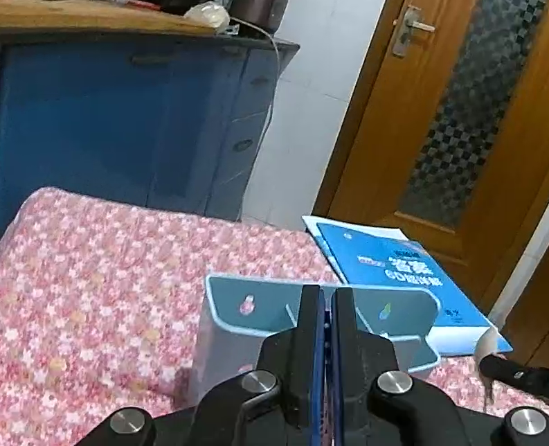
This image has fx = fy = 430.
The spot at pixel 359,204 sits 1557 mm from the camera.
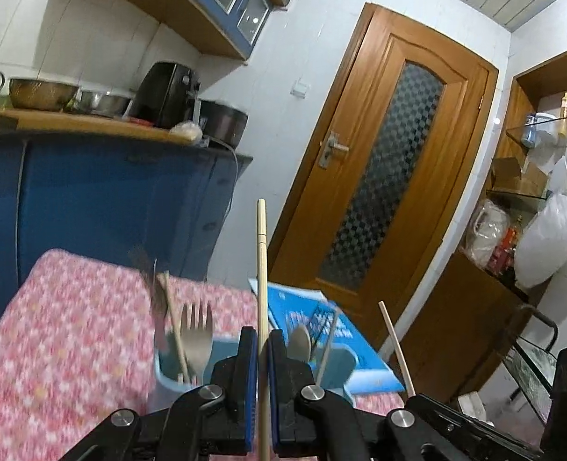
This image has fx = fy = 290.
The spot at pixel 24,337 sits 201 mm from the camera.
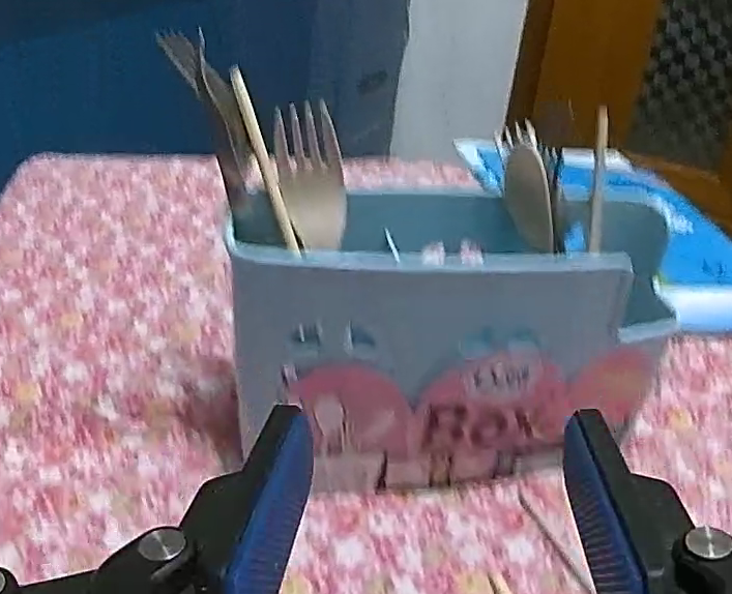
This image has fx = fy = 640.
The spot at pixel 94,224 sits 415 mm from the camera.
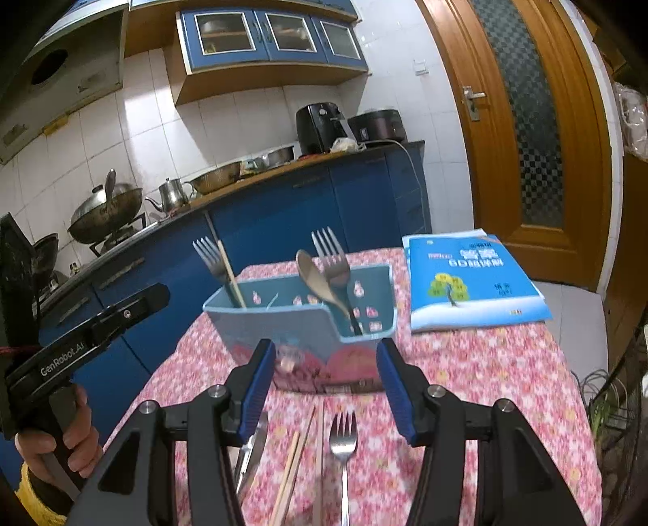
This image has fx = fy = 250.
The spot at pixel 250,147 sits 1112 mm from the camera.
